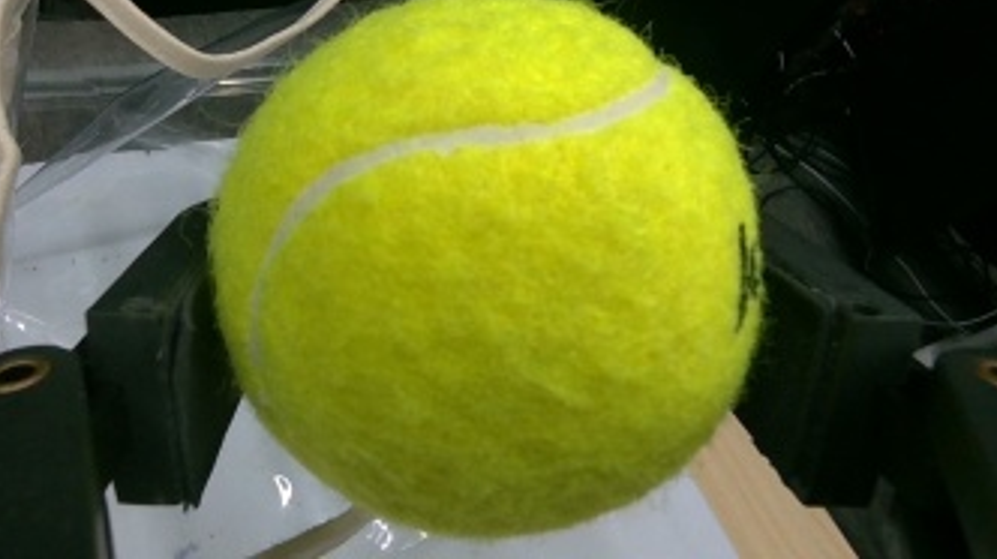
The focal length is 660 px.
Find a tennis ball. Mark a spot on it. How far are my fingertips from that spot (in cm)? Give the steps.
Where the fingertips would meet: pixel (465, 235), depth ≈ 11.2 cm
Tennis ball: pixel (487, 229), depth ≈ 5.7 cm
Ahead = object depth - fingertip depth = 5.7 - 11.2 = -5.5 cm
Right of the fingertips ≈ -0.2 cm
Down from the fingertips ≈ -0.4 cm
Straight-line distance = √(ahead² + right² + down²) = √((-5.5)² + (-0.2)² + (-0.4)²) = 5.5 cm
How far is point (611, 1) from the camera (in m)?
1.421
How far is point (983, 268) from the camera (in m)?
1.522
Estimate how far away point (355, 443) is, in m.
0.065
